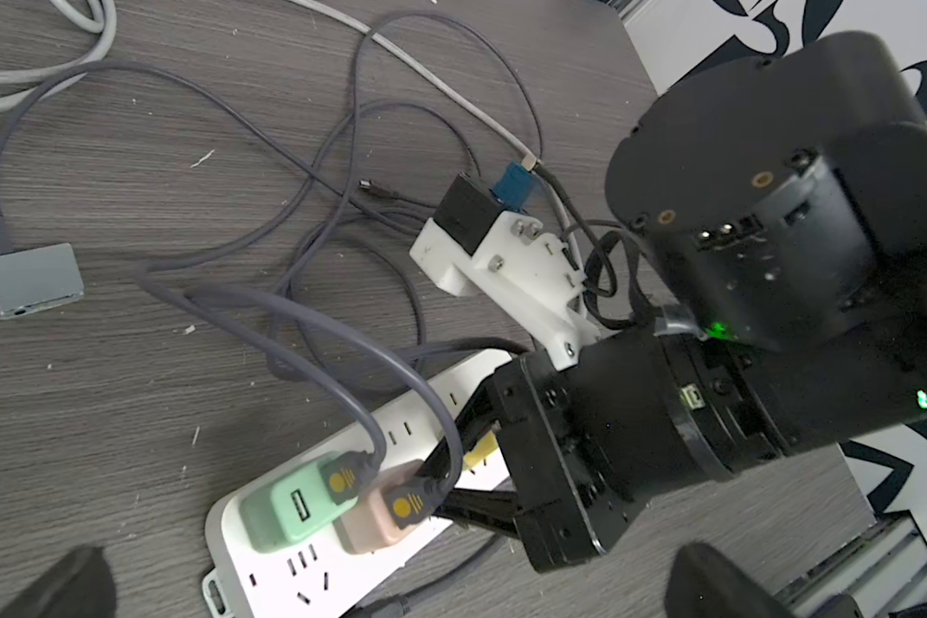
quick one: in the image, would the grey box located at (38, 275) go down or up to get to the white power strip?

Down

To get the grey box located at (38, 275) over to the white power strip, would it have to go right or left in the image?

Right

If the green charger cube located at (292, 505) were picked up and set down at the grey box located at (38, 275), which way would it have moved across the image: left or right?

Left

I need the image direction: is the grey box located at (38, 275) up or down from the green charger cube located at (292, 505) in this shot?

Up

